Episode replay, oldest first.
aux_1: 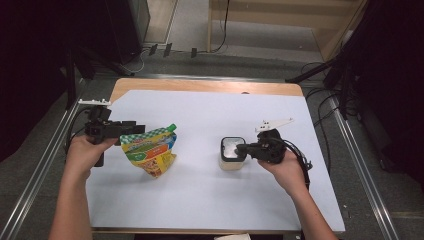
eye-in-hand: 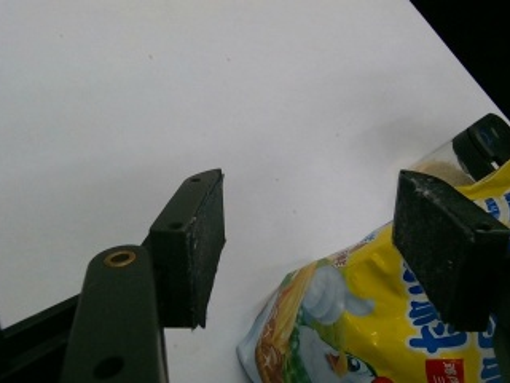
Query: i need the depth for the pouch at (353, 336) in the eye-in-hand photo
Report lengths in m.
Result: 0.14 m
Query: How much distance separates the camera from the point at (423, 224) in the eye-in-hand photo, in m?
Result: 0.08 m
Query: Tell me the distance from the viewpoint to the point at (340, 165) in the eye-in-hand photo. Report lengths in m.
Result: 0.32 m
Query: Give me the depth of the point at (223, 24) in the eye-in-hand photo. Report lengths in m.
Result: 0.34 m
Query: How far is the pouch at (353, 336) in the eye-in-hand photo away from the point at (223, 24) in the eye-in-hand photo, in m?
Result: 0.31 m
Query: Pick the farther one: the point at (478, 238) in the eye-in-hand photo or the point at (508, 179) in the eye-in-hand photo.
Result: The point at (508, 179) in the eye-in-hand photo
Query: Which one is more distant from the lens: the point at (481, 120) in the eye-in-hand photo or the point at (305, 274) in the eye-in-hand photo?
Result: The point at (481, 120) in the eye-in-hand photo
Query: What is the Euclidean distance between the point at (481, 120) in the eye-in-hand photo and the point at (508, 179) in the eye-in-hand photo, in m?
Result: 0.21 m
